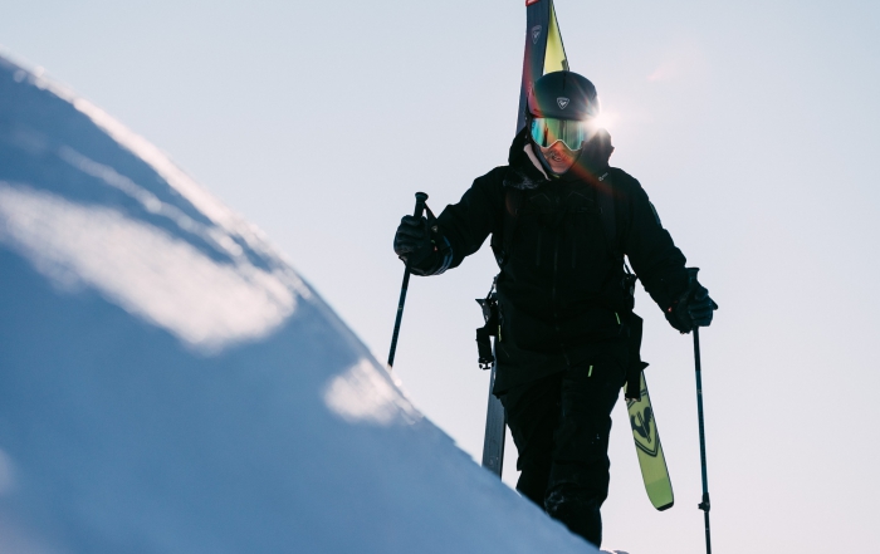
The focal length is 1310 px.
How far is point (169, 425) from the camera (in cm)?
166.6
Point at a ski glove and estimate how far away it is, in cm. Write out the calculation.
Pixel: (421, 246)
Edges: (400, 220), (443, 271)
Size in the image = sqrt((443 - 400)^2 + (271 - 220)^2) = 67 px
Real size ≈ 18.5 cm
Distance = focal length * real size / size in the image = 1310 * 18.5 / 67 = 361.7 cm
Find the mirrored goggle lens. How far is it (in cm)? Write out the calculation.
Pixel: (560, 132)
Edges: (532, 130), (590, 133)
Size in the image = sqrt((590 - 532)^2 + (133 - 130)^2) = 58 px
Real size ≈ 16.4 cm
Distance = focal length * real size / size in the image = 1310 * 16.4 / 58 = 370.4 cm
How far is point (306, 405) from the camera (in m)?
1.743
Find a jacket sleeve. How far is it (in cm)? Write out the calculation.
Pixel: (651, 248)
Edges: (619, 170), (671, 304)
Size in the image = sqrt((671 - 619)^2 + (304 - 170)^2) = 144 px
Real size ≈ 39.2 cm
Distance = focal length * real size / size in the image = 1310 * 39.2 / 144 = 356.6 cm
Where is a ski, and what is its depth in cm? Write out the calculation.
Pixel: (650, 450)
Edges: (641, 374), (663, 509)
Size in the image = sqrt((663 - 641)^2 + (509 - 374)^2) = 137 px
Real size ≈ 49.1 cm
Distance = focal length * real size / size in the image = 1310 * 49.1 / 137 = 469.5 cm
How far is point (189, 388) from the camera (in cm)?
168.8
